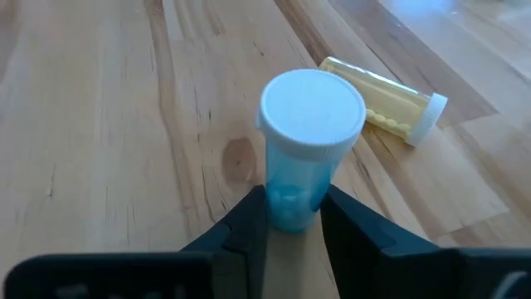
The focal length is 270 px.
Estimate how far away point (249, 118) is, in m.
0.149
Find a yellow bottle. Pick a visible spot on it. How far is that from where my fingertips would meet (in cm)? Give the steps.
Where the fingertips would meet: at (297, 195), depth ~ 10.9 cm
Yellow bottle: at (404, 111), depth ~ 13.6 cm
Forward = object depth - fingertip depth = 13.6 - 10.9 = 2.7 cm
Right of the fingertips ~ 5.7 cm
Down from the fingertips ~ -3.8 cm
Distance = sqrt(forward**2 + right**2 + down**2) = sqrt(2.7**2 + 5.7**2 + (-3.8)**2) = 7.4 cm
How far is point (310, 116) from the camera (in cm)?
6.4
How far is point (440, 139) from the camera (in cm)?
14.7
